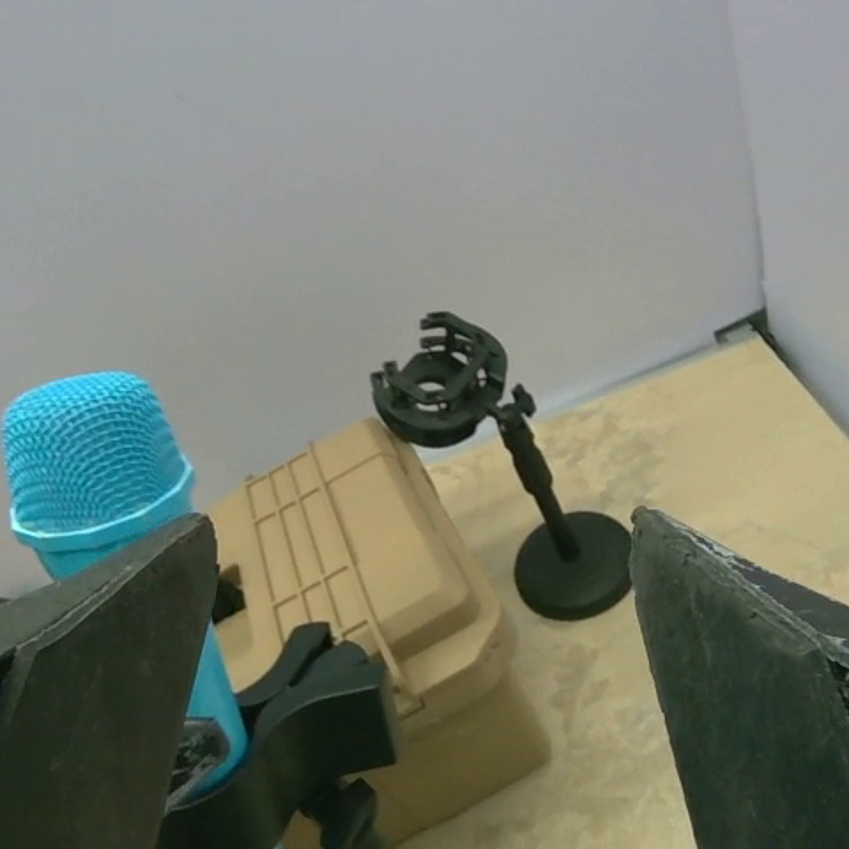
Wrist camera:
### distance from fingertips to the blue microphone? Say it as you would aloud.
nine centimetres

